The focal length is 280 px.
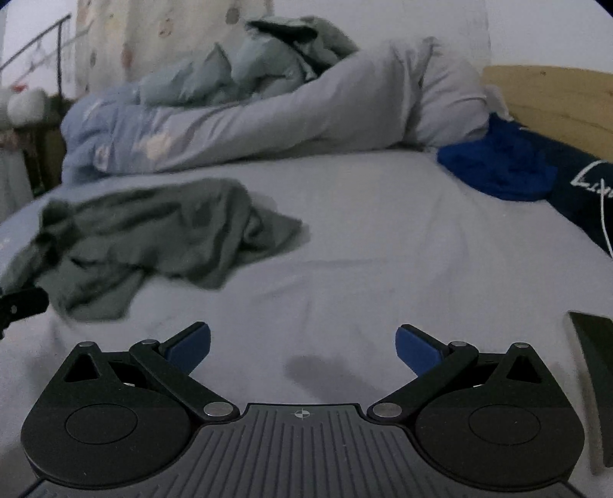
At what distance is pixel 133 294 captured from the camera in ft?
0.792

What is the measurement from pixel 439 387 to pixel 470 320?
180 mm

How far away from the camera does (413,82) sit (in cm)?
66.1

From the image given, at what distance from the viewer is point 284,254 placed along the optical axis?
0.298 meters

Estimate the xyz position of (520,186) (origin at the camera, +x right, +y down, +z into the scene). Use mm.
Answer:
(471, -146, 475)

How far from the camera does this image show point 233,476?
37 mm

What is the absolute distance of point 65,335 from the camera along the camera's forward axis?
19.7 centimetres

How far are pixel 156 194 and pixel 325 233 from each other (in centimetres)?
26.8

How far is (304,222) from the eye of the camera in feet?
1.197

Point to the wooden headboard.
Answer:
(556, 104)

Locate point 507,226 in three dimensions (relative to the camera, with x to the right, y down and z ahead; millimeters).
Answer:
(317, -43, 358)

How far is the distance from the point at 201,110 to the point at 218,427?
2.505 ft

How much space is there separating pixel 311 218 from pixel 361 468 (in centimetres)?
34.9

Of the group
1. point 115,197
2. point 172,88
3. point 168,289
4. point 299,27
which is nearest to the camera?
point 168,289

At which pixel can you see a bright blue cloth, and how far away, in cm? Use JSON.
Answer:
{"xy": [498, 169], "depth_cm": 51.4}

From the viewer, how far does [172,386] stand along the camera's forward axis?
65 mm

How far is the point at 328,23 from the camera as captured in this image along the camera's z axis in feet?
2.142

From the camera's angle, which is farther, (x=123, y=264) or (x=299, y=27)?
(x=299, y=27)

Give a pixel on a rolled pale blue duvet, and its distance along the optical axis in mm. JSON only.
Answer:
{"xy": [268, 115], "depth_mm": 611}

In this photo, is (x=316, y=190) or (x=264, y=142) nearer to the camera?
(x=316, y=190)
